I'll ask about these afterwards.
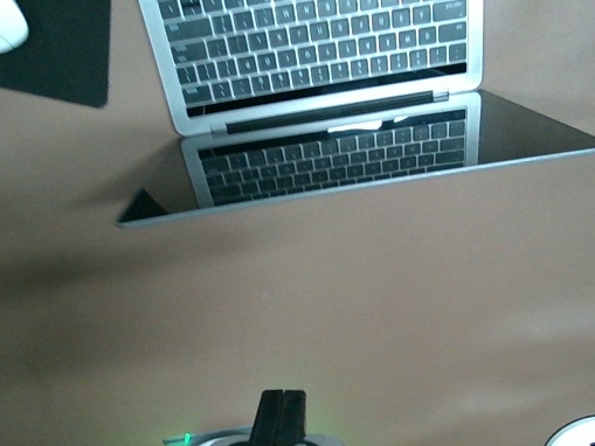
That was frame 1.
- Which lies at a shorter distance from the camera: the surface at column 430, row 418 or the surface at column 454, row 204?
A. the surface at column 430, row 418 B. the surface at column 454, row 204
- B.
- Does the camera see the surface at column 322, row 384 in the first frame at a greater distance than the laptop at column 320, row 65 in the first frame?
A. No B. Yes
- B.
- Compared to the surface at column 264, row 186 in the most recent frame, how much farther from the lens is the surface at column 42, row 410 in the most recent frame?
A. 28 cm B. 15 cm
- A.
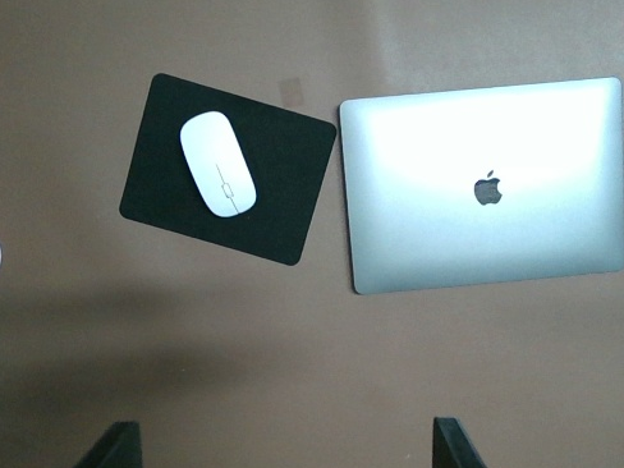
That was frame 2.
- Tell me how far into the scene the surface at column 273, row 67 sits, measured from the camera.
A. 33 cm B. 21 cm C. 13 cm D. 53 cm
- D.
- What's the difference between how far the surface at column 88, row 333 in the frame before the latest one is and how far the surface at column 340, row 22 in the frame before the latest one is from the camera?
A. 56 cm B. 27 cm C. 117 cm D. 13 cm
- D.
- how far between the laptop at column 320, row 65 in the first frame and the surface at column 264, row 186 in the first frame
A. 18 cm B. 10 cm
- A.
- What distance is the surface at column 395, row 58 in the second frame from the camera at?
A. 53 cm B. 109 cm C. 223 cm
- A.
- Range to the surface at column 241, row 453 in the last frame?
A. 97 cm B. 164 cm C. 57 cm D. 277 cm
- C.
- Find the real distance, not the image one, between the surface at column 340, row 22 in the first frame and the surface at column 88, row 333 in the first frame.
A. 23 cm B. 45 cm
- B.
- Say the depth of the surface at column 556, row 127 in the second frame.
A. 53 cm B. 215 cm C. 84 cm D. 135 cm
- A.
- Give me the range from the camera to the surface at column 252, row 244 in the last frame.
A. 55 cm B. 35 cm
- A.
